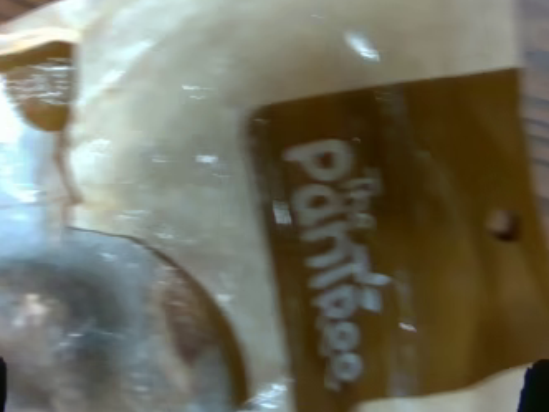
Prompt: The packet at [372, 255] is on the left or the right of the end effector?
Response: Right

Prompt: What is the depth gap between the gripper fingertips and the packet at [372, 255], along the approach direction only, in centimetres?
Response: About 4.1 centimetres

